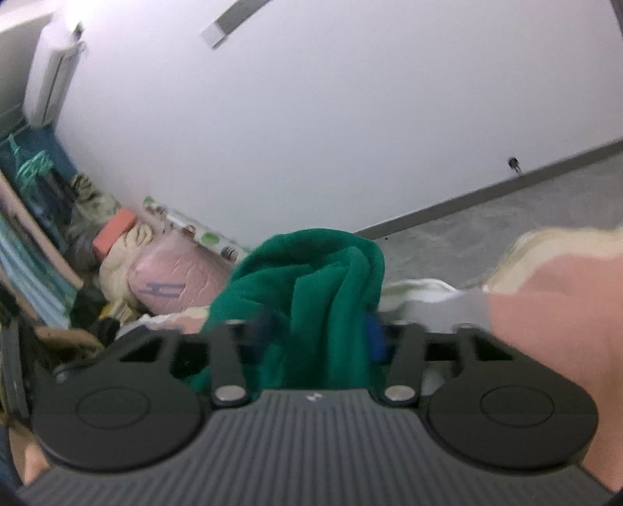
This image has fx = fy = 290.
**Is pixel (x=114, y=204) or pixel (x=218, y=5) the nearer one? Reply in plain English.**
When pixel (x=114, y=204) and pixel (x=218, y=5) are compared by distance to the camera, the closer is pixel (x=218, y=5).

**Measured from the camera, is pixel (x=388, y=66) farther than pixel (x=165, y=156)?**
no

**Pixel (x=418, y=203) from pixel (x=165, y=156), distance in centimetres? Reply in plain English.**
The direct distance between pixel (x=418, y=203) and pixel (x=165, y=156) works out to 119 cm.

